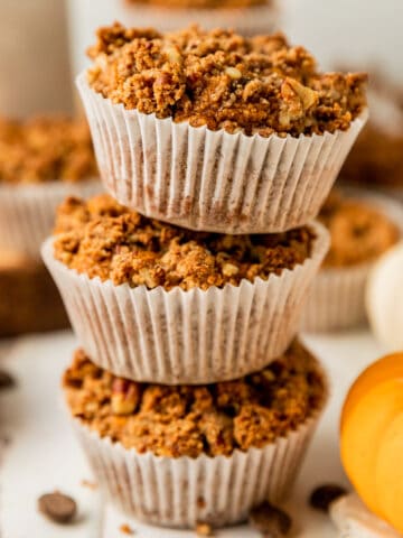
the top muffin at pixel x=223, y=82 z-depth:
11.7 inches
the white paper cupcake liner at pixel x=212, y=169 distance from viewpoint:
11.9 inches
the point at x=307, y=63 distance from viewpoint:
12.6 inches
viewer distance to the middle muffin at pixel x=179, y=291:
12.1 inches
the muffin at pixel x=218, y=127–the white paper cupcake liner at pixel x=212, y=169 distance:
0.5 inches
the point at x=223, y=135 camera distance:
11.6 inches
